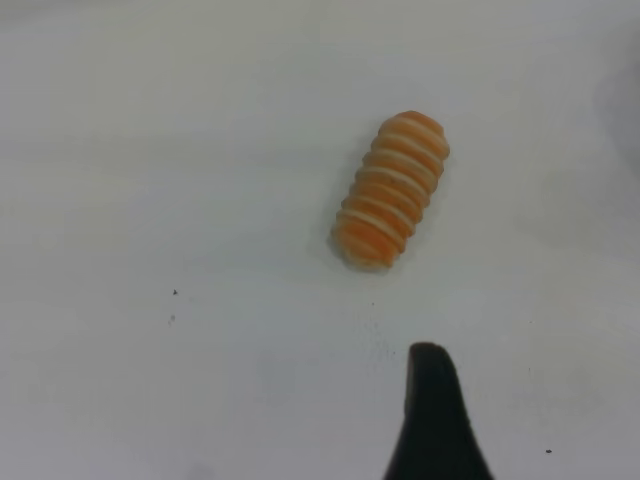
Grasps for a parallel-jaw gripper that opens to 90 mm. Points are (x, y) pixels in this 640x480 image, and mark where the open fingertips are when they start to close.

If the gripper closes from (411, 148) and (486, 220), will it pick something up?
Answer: No

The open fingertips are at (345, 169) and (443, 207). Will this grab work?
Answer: Yes

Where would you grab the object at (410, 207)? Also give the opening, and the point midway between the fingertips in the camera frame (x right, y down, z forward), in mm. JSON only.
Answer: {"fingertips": [[345, 171], [439, 210]], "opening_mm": 86, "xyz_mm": [55, -48, 513]}

